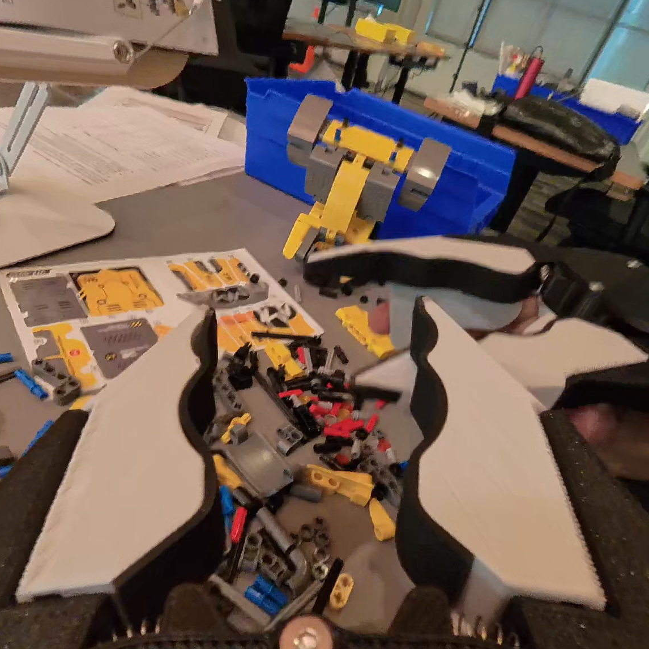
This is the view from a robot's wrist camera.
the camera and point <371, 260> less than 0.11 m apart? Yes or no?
no

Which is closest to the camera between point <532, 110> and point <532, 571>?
point <532, 571>

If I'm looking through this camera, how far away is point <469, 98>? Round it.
about 1.7 m

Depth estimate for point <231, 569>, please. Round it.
about 0.2 m

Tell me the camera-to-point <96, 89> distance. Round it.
about 2.9 m

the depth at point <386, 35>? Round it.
about 4.0 m

